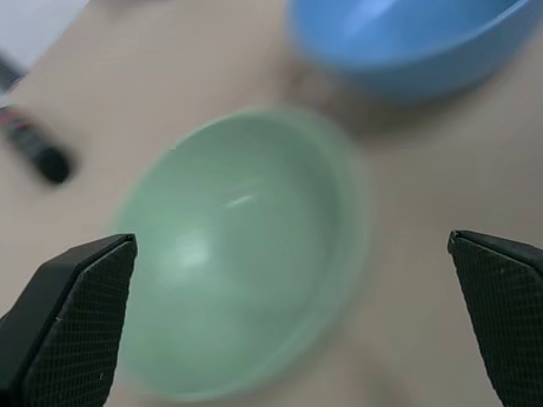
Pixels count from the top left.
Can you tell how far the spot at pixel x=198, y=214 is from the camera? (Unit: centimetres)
Maybe 27.0 centimetres.
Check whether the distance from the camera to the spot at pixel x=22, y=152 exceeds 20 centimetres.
yes
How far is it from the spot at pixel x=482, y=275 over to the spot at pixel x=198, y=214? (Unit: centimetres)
Somewhere around 19.6 centimetres.
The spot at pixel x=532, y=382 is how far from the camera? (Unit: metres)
0.075 metres.
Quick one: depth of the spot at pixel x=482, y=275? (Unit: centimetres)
The camera is 9.3 centimetres from the spot at pixel x=482, y=275.
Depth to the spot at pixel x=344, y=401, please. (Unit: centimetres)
Maybe 18.2 centimetres.
